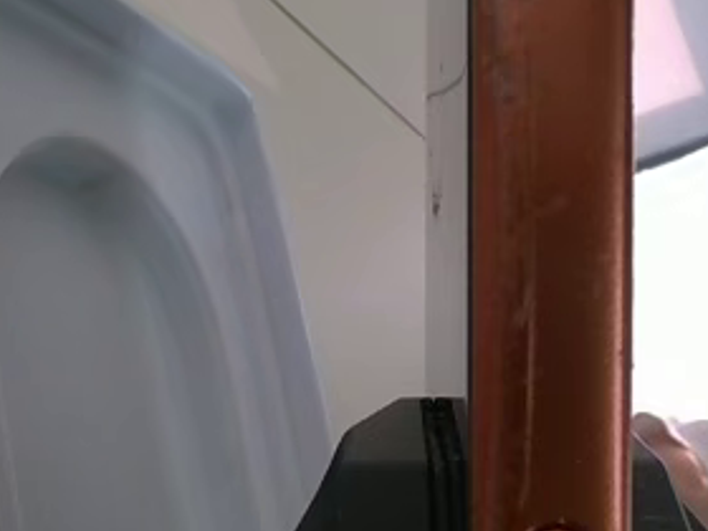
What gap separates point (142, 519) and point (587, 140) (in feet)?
0.47

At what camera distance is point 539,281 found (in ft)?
0.19

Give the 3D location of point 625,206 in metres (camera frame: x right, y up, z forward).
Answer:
(0.016, 0.004, 0.060)

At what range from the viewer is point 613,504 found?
0.06 m

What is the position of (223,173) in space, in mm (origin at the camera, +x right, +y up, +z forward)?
(-33, 23, 257)

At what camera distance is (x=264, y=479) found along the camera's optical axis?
8.82 inches

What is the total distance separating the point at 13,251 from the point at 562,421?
0.438ft

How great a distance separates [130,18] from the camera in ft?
0.71

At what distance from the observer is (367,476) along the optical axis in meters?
0.07

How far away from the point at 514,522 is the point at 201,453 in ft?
0.51

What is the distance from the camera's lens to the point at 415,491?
7.2 cm

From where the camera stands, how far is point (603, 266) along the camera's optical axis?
2.33 inches

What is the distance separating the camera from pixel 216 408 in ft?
0.71

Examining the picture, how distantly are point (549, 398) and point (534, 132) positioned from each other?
16 millimetres

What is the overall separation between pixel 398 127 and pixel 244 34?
0.14m

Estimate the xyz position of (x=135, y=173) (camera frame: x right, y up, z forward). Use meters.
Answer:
(-0.047, 0.019, 0.218)

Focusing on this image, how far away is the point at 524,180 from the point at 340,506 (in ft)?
0.09

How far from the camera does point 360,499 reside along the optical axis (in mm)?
72
